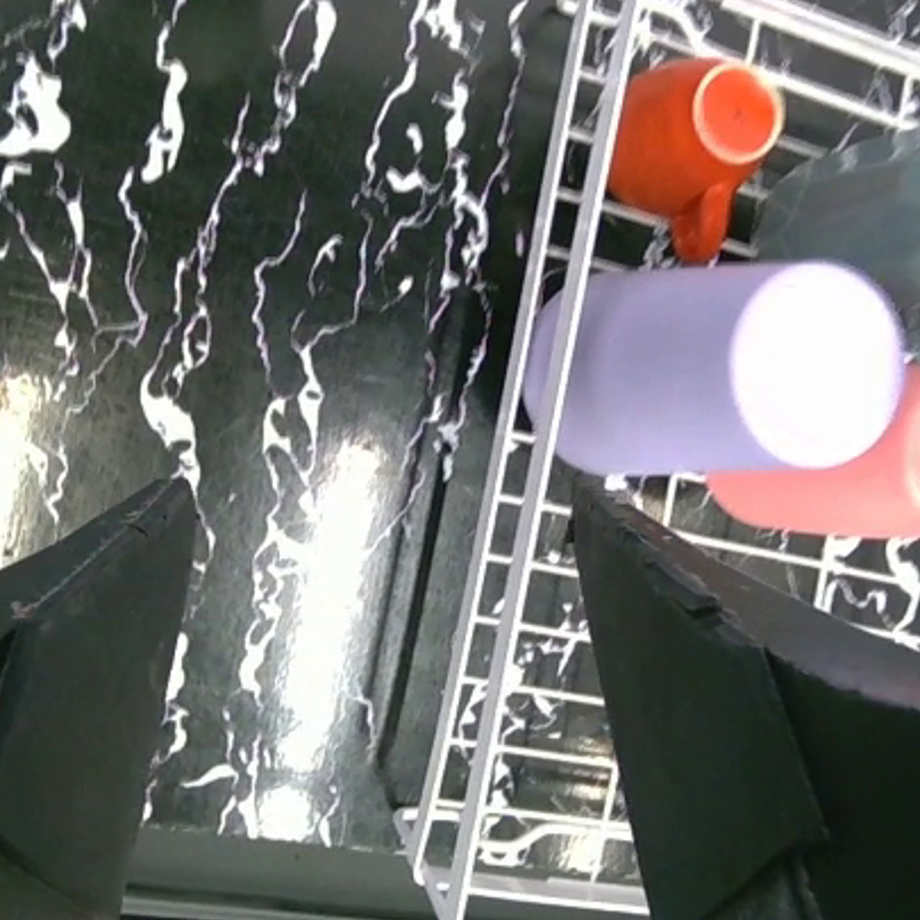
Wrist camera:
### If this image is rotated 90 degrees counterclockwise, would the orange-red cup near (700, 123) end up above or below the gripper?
above

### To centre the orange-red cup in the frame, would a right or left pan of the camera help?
right

